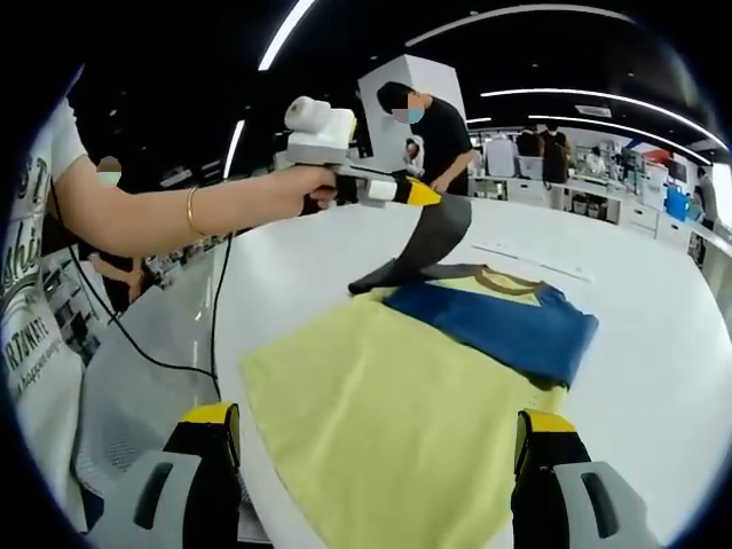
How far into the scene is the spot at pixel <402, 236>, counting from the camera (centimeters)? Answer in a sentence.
The depth of the spot at pixel <402, 236> is 67.8 centimeters.

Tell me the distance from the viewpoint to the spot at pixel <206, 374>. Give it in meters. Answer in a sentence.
The spot at pixel <206, 374> appears at a camera distance of 0.301 meters.

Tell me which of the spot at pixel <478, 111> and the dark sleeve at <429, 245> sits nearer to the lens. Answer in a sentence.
Depth-wise, of the spot at pixel <478, 111> and the dark sleeve at <429, 245>, the nearer is the dark sleeve at <429, 245>.

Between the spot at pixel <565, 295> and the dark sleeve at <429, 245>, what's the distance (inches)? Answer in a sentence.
Going straight from the spot at pixel <565, 295> to the dark sleeve at <429, 245> covers 9.6 inches.

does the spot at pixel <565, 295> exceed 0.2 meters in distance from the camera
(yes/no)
yes

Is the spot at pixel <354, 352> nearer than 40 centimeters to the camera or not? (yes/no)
yes

